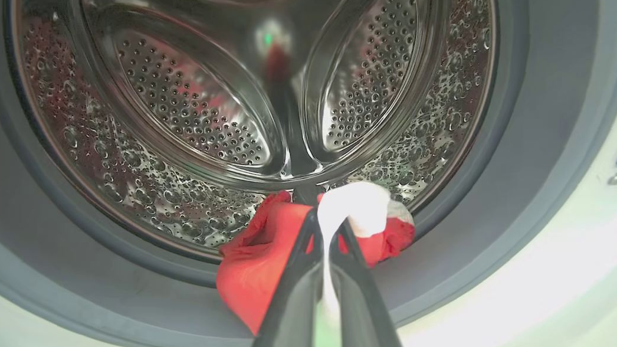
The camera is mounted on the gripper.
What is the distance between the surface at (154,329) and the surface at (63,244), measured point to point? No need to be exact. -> About 0.07 m, straight-line.
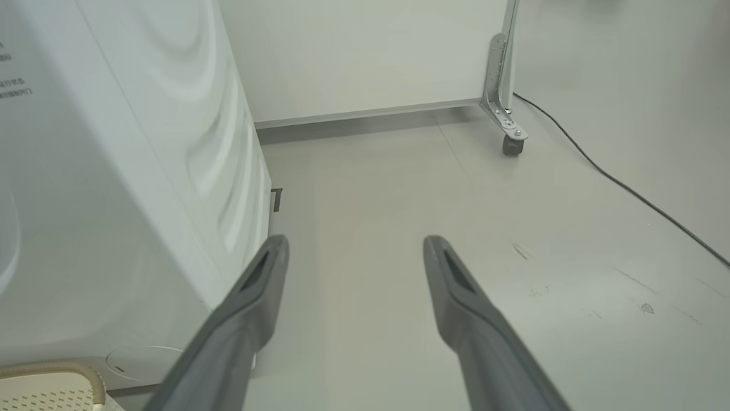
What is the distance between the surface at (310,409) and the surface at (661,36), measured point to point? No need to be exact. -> About 1.95 m, straight-line.
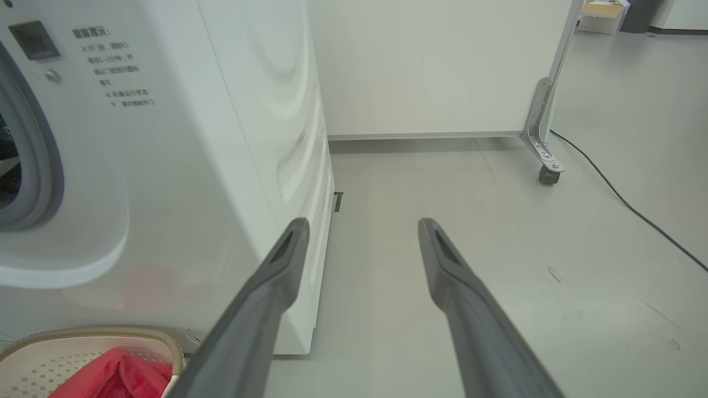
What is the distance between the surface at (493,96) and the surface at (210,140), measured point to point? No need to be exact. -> About 0.81 m, straight-line.
